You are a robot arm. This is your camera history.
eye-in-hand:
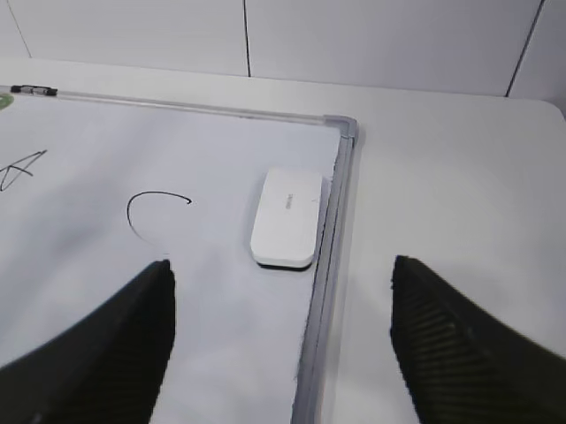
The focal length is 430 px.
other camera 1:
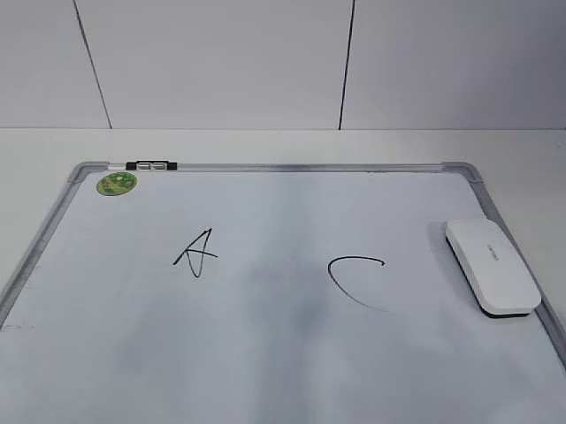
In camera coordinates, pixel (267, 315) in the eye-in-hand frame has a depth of 37.7cm.
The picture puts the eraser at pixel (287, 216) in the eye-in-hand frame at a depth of 43.0cm.
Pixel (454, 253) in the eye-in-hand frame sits 43.6cm from the camera.
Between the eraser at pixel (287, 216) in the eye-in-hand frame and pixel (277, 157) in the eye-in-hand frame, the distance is 13.0cm.
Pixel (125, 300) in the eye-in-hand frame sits 9.3cm from the camera.
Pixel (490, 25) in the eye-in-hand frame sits 59.4cm from the camera.
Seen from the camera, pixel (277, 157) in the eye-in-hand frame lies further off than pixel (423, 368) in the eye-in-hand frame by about 44.1cm.
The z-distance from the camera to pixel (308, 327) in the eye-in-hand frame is 36.8cm.
